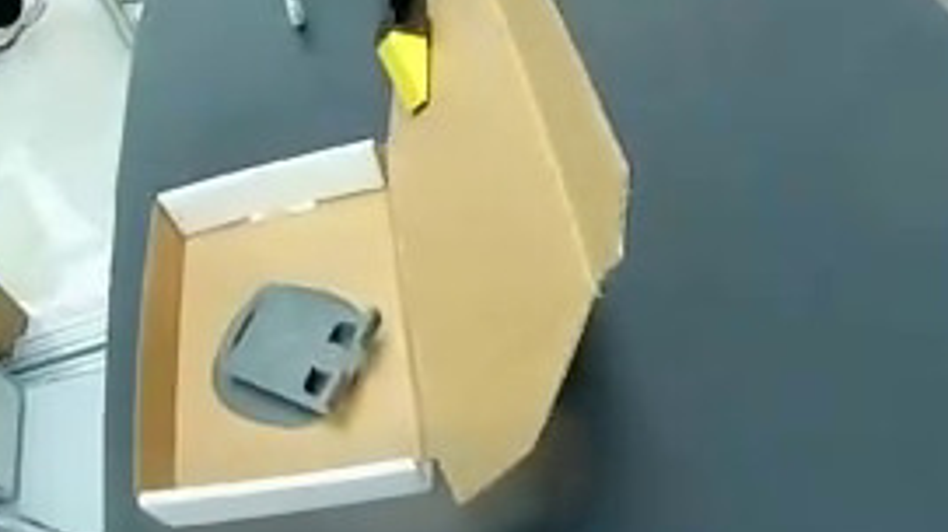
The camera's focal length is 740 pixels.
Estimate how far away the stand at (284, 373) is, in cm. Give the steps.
Actual size: about 8.0 cm
Opposite edges: (263, 421), (324, 287)
Apparent size = sqrt((324 - 263)^2 + (421 - 287)^2) = 147 px
Distance from the camera = focal length * actual size / apparent size = 740 * 8.0 / 147 = 40.3 cm
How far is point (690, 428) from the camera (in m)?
0.357
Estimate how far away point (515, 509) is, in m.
0.350
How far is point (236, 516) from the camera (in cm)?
35.9
